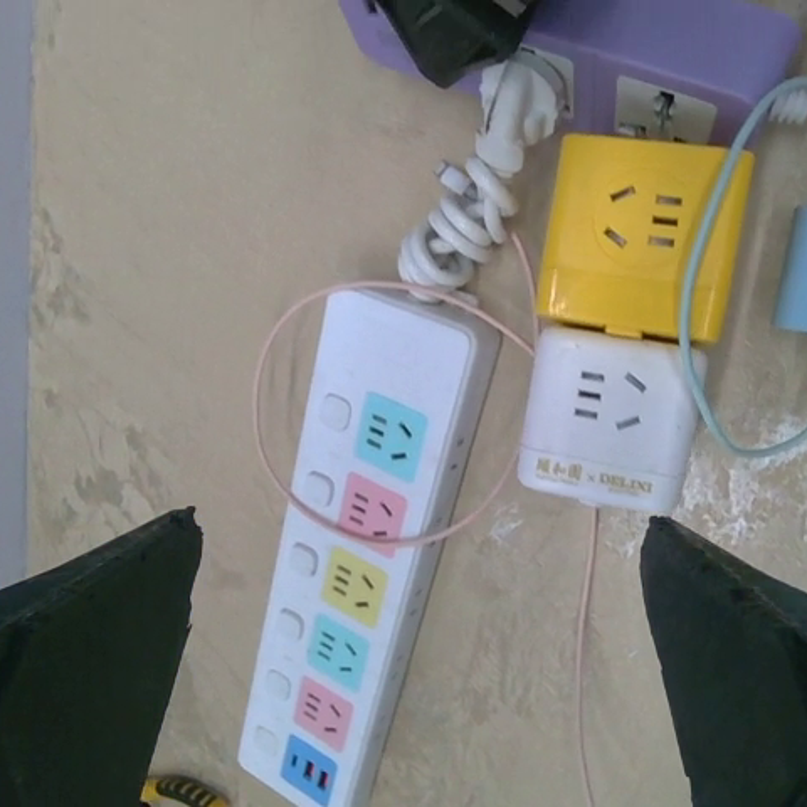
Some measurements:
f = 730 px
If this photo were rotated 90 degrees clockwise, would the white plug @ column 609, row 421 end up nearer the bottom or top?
bottom
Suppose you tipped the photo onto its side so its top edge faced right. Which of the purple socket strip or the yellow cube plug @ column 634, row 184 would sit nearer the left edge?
the yellow cube plug
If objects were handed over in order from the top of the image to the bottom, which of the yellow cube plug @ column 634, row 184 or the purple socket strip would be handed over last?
the yellow cube plug
